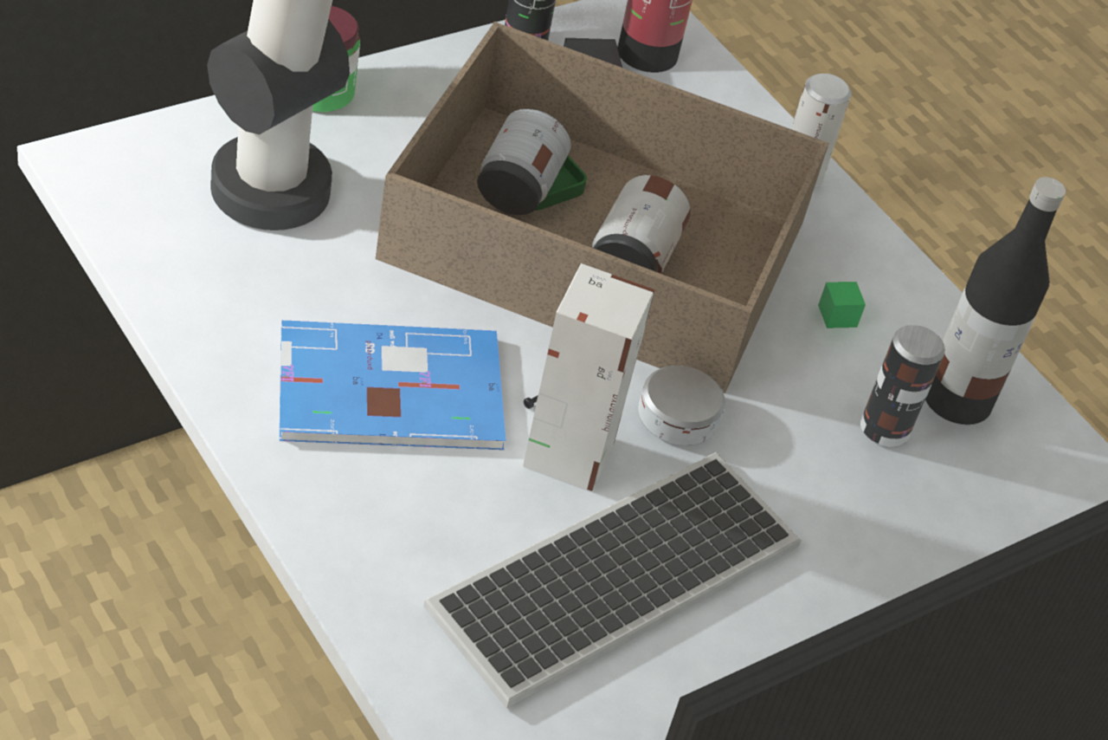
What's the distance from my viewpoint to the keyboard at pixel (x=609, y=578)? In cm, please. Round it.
191 cm
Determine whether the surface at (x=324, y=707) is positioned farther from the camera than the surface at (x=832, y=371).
Yes
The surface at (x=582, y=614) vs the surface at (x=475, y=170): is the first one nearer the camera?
Yes
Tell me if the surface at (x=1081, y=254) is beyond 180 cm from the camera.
Yes
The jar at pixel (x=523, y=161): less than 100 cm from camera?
No
